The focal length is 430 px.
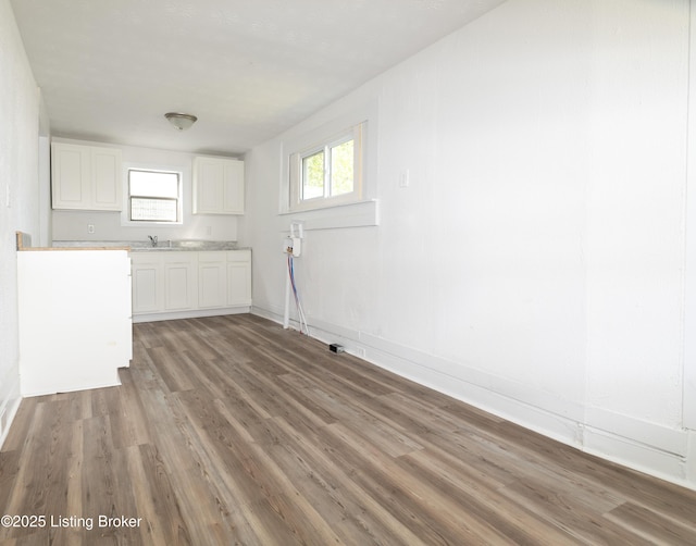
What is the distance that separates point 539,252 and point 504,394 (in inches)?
32.4

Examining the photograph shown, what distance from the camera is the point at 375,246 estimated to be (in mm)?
3551

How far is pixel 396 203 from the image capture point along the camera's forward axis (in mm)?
3289

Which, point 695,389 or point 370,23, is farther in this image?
point 370,23

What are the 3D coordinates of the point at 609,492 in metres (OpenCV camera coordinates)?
(1.03, 0.86, 1.70)

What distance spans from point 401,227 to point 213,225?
4.11 metres

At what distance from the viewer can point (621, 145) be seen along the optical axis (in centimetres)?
192

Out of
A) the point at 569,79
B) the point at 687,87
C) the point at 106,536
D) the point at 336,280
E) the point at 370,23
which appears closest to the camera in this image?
the point at 106,536

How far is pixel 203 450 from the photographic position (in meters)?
2.02

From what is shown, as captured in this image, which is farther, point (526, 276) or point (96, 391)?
point (96, 391)

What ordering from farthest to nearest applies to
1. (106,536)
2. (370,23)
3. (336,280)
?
(336,280) > (370,23) > (106,536)

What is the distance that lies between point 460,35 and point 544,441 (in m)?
2.42

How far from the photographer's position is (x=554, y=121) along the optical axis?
86.5 inches

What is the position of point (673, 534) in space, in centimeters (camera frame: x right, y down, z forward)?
(109, 88, 145)

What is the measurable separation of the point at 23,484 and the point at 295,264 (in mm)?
3413

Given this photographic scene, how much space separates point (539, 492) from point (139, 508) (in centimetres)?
151

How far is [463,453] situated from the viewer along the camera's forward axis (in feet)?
6.64

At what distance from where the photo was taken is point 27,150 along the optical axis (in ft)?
10.5

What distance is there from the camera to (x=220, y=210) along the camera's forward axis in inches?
244

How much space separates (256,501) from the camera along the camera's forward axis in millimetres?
1611

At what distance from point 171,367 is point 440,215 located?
2379mm

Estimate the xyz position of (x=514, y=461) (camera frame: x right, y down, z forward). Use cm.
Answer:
(75, 85, 194)

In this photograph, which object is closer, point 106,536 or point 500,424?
point 106,536
